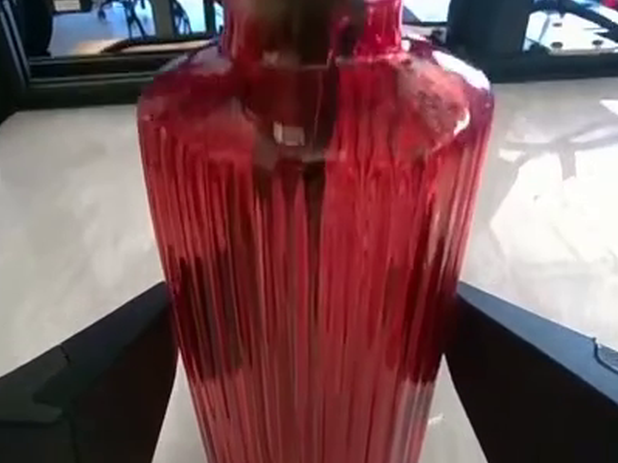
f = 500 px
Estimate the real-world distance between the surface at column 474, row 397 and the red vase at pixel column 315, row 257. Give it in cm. 4.9
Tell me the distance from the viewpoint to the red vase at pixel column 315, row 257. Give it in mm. 69
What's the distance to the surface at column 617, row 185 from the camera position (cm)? 26.4
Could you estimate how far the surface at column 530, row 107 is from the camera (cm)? 34.1
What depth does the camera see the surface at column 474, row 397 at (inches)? 3.8
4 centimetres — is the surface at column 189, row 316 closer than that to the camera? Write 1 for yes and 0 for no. 0
